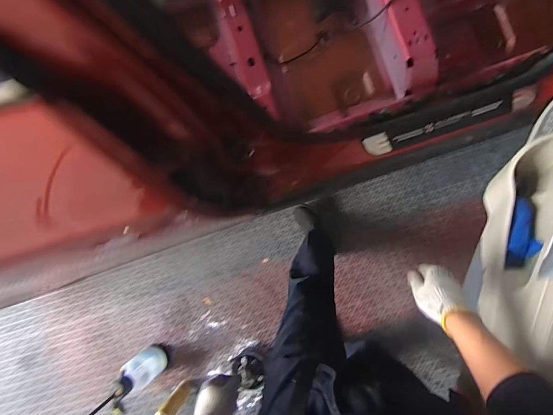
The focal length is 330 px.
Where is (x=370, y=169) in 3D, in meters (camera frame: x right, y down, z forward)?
(0.299, -0.121, 1.021)

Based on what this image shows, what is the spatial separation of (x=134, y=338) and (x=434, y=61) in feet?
5.647

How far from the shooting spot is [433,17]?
105.9cm

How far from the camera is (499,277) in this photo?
68.2 centimetres

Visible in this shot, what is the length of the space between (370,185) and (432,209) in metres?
0.286

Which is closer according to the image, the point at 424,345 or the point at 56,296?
the point at 424,345

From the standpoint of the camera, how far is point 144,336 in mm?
1630

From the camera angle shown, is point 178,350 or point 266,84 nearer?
point 266,84

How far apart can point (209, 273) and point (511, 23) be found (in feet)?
4.928

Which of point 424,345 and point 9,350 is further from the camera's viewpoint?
point 9,350

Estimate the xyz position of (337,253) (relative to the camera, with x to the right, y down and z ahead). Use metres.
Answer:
(0.280, 0.212, 1.472)

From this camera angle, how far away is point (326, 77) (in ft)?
3.529

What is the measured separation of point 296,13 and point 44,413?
7.104ft

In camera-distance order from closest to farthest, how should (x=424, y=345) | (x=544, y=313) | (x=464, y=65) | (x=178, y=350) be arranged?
(x=544, y=313) < (x=464, y=65) < (x=424, y=345) < (x=178, y=350)

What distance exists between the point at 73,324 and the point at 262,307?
3.118ft

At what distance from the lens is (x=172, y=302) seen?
63.53 inches

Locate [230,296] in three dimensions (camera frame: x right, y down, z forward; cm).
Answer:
(-21.4, 41.7, 154.4)

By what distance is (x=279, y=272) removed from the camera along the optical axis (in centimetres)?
151.2

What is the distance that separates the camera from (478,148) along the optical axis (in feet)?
4.335

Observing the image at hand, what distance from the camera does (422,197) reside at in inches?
55.59

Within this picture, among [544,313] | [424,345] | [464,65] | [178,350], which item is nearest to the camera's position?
[544,313]

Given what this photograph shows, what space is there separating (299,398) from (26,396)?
6.024 feet

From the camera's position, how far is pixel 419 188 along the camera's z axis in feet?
4.634
